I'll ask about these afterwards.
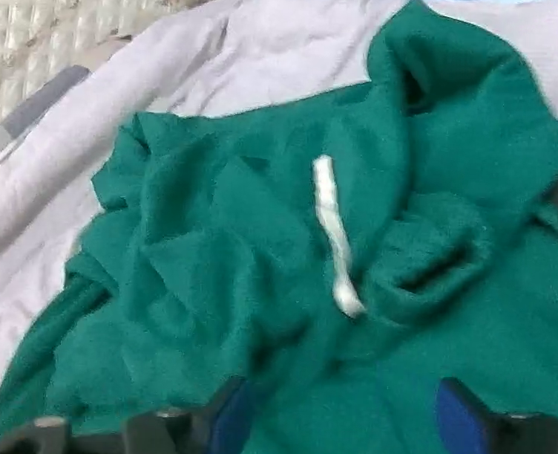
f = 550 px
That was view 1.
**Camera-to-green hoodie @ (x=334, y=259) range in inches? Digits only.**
13.5

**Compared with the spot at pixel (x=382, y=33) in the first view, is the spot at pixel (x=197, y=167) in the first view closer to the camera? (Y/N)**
N

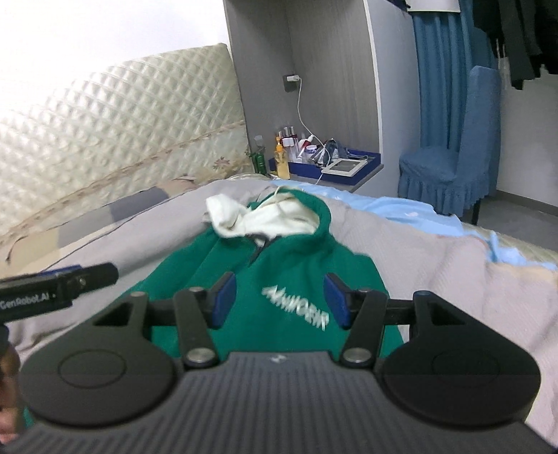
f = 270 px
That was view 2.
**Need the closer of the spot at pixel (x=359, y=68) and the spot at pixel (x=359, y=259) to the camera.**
spot at pixel (x=359, y=259)

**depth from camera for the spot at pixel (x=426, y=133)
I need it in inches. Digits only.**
60.7

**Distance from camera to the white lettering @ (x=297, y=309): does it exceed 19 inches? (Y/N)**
N

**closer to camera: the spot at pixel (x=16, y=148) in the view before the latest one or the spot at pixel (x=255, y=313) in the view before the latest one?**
spot at pixel (x=255, y=313) in the view before the latest one

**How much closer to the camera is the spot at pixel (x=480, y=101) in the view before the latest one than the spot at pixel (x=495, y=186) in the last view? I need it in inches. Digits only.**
40.9

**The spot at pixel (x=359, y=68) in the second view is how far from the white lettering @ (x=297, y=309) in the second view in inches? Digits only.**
42.0

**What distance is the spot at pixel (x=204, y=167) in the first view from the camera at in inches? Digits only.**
20.1

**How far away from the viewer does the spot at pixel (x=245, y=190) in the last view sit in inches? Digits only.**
26.2

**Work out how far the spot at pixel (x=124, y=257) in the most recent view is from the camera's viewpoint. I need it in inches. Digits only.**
18.6

